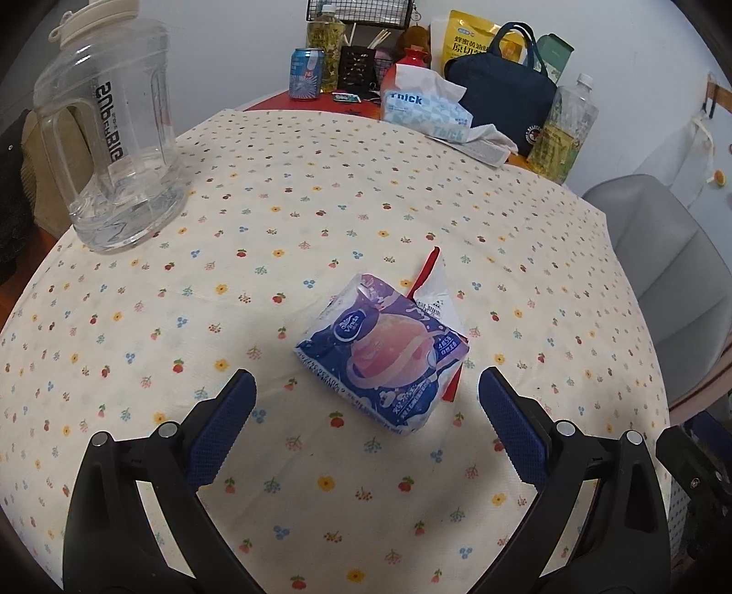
- The spot at pixel [403, 514] is how far from the camera?
- 9.8 cm, roughly.
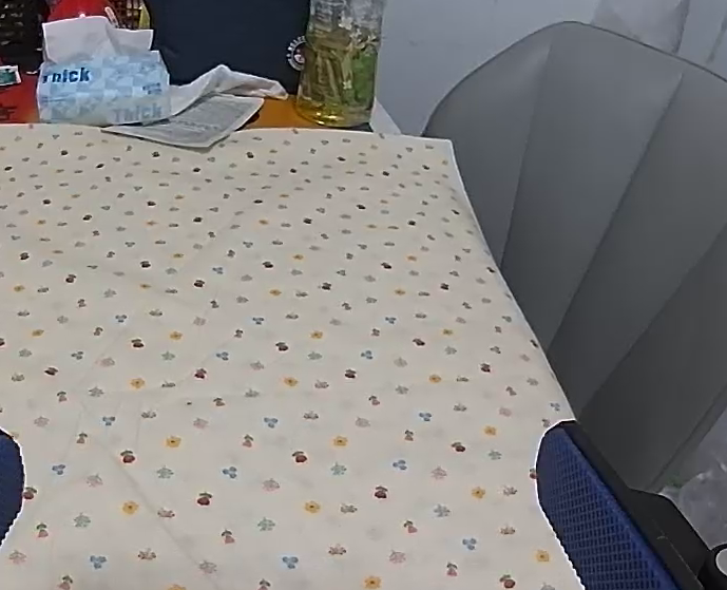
- The spot at pixel [646, 429] is how far from the camera?
- 61.6 cm, roughly.
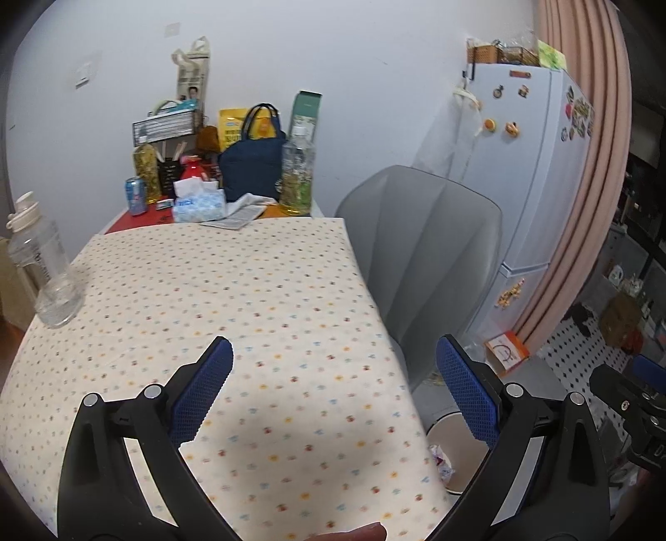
- The spot at pixel [415, 135] is how far from the camera?
- 102.7 cm, roughly.
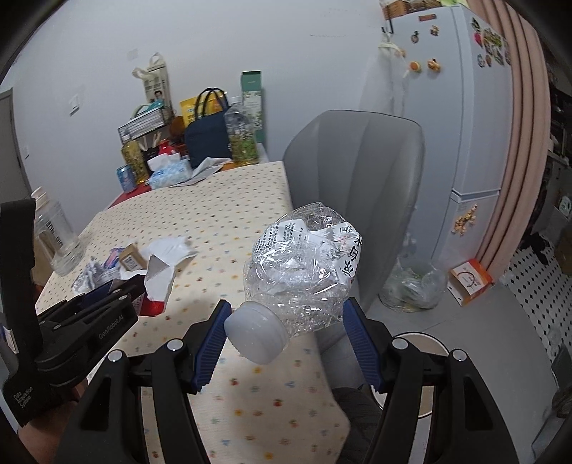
- The spot at pixel [345, 129] is how far from the camera?
- 57.5 cm, roughly.
